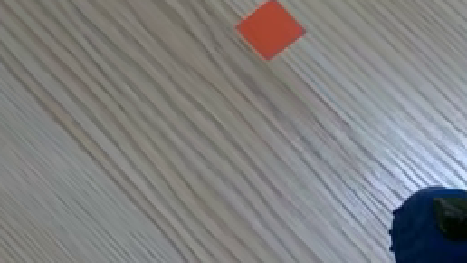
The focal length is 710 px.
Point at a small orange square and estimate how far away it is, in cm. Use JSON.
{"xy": [270, 29], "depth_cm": 27.8}
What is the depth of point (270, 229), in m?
0.26
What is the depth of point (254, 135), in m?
0.27
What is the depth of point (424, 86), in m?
0.27
